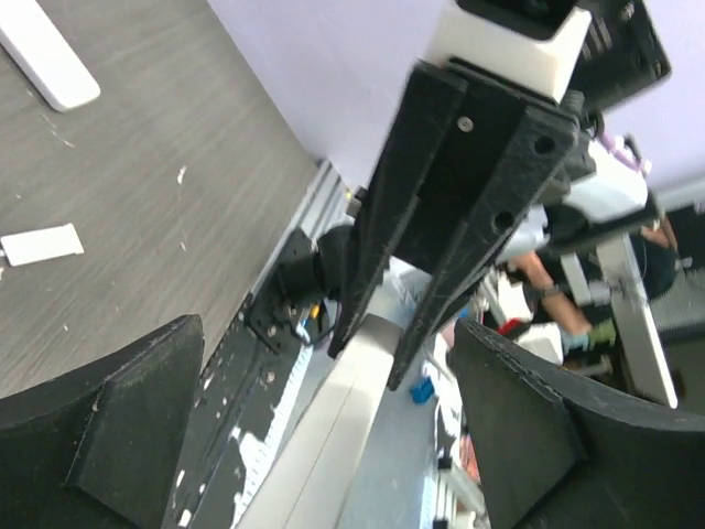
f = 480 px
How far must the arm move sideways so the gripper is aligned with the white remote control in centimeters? The lateral shift required before the jaws line up with the white remote control is 26.0 cm to the left.
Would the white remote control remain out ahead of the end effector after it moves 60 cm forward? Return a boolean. false
